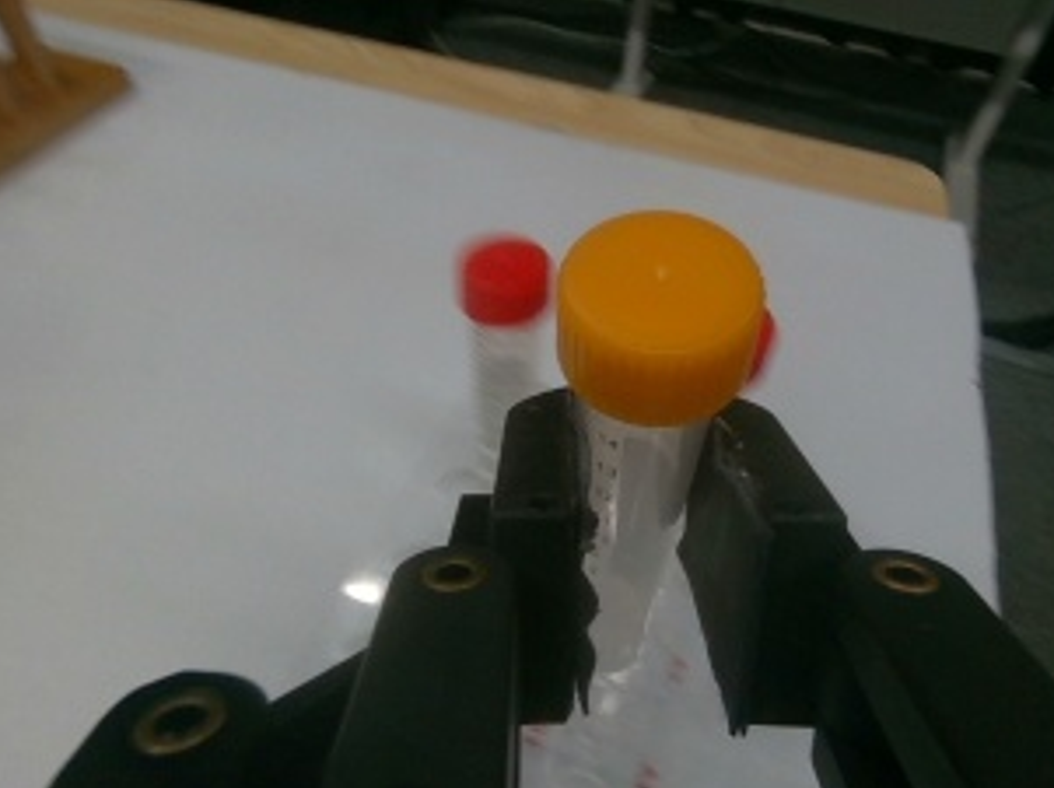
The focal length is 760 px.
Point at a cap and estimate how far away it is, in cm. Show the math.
Position in the image: (660, 292)
Endpoints: (660, 211), (660, 425)
Size in the image = 425 − 211 = 214 px
True size ≈ 1.8 cm
Distance from the camera = focal length × true size ÷ size in the image = 760 × 1.8 ÷ 214 = 6.4 cm
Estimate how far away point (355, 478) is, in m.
0.276
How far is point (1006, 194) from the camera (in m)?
1.587
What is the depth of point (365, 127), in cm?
43.2
